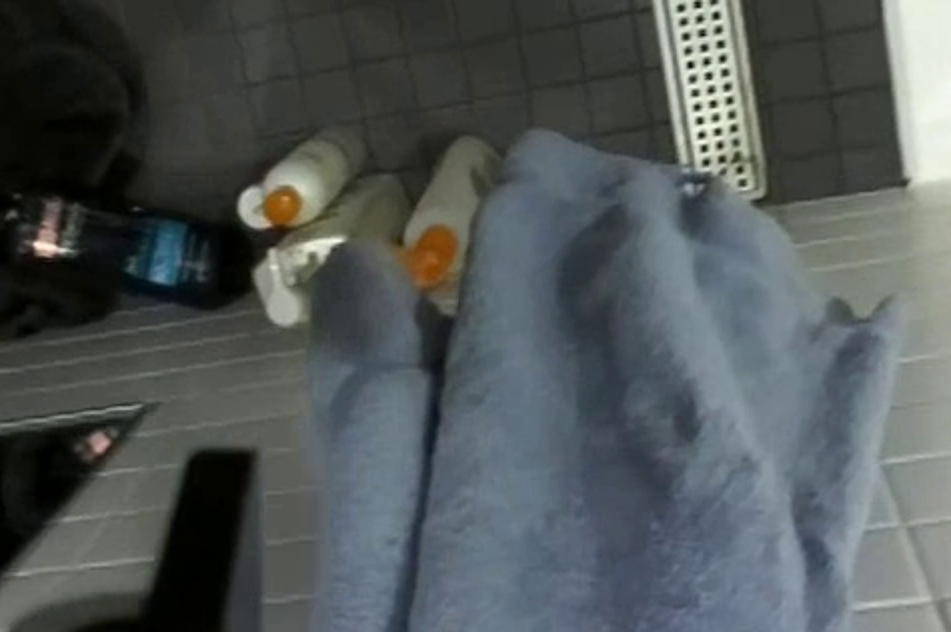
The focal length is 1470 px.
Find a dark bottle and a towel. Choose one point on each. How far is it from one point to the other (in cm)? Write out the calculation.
Dark bottle: pixel (177, 259), depth ≈ 139.0 cm
Towel: pixel (603, 449), depth ≈ 50.4 cm
Offset across the image ≈ 30.4 cm
Depth offset = 139.0 − 50.4 = 88.6 cm
Total distance = √(offset across the image² + depth offset²) = √(30.4² + 88.6²) = 93.7 cm
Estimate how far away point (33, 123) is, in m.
1.361
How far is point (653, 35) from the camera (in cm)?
134.1
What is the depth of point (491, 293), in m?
0.689
